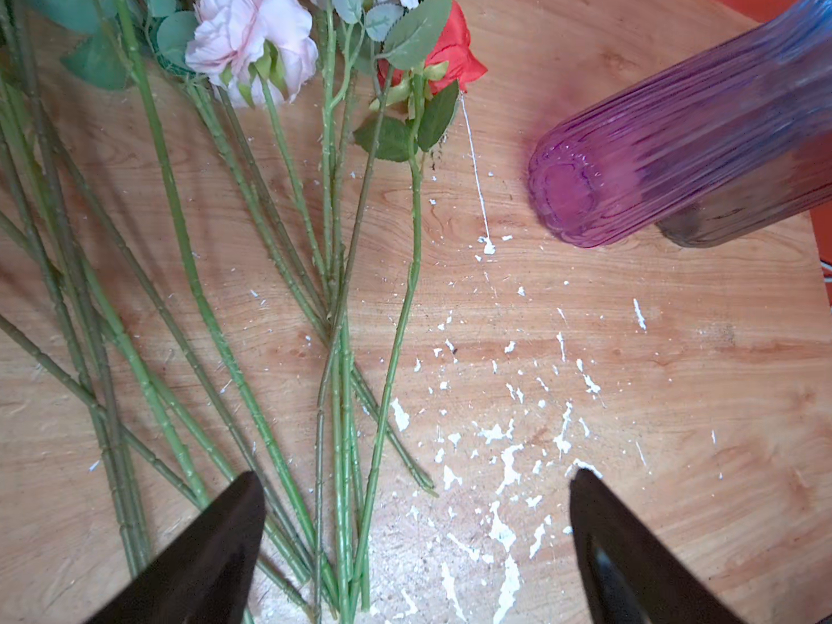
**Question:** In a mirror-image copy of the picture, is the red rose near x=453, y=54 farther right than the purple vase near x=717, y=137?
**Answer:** yes

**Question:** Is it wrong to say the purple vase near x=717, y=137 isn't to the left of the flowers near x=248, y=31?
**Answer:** no

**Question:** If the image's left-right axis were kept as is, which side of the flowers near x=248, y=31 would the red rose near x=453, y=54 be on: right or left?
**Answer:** right

